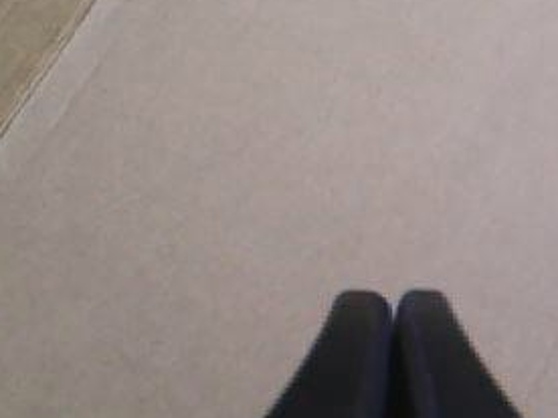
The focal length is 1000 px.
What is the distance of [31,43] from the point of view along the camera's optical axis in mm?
301

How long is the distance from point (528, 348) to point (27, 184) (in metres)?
0.147

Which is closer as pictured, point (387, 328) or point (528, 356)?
point (387, 328)

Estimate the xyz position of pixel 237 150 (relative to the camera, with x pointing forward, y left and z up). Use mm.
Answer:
(288, 12, 17)

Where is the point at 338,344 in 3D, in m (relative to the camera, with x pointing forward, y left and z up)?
(0.104, -0.006, -0.014)

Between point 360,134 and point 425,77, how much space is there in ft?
0.083

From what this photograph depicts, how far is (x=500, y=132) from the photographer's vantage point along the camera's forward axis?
28.0 centimetres

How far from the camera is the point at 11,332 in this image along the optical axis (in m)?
0.286

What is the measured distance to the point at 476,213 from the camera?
276mm

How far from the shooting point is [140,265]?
285 millimetres

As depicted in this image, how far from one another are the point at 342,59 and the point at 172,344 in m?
0.093

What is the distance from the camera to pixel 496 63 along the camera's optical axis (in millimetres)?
283

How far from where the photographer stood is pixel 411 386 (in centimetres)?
9.6

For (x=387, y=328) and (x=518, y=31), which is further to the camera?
(x=518, y=31)

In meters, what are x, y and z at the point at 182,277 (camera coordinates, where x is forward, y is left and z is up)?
(0.283, 0.026, -0.019)

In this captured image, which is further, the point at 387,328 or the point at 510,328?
the point at 510,328

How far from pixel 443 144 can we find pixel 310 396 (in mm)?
195

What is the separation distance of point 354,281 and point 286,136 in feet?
0.151

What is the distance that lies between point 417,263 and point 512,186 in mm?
34

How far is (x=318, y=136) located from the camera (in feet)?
0.938

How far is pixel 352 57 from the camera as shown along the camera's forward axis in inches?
11.37
